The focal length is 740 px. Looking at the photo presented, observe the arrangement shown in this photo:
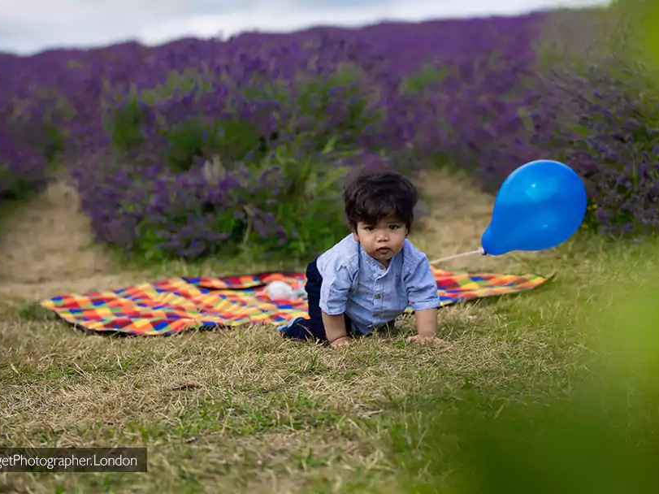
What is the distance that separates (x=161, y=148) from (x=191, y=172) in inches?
16.2

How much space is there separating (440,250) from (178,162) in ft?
6.41

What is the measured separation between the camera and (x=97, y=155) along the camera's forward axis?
5836mm

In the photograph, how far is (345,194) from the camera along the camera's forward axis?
111 inches

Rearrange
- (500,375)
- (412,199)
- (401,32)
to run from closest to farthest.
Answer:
(500,375) < (412,199) < (401,32)

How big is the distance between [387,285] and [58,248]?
335 cm

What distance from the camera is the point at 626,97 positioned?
168 inches

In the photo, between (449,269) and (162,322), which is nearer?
(162,322)

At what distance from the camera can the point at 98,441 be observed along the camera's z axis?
2033 millimetres

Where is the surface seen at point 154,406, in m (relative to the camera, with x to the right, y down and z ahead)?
(-0.54, 0.50, 2.31)

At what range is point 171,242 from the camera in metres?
4.80

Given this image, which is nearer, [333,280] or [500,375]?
[500,375]

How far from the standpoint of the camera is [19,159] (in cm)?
631

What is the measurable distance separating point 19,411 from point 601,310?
220cm

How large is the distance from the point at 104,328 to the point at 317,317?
3.68ft

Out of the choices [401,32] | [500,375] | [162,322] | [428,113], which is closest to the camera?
[500,375]

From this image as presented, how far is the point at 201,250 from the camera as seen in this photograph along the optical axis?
15.7ft

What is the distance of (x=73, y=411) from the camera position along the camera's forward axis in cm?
232

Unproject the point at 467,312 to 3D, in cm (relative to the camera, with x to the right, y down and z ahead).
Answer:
(64, 30, 341)

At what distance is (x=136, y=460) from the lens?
189 centimetres

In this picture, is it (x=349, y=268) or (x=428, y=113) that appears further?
(x=428, y=113)

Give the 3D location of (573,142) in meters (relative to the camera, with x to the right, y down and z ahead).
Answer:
(1.65, -0.70, 4.98)

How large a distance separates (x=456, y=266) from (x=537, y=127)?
65.2 inches
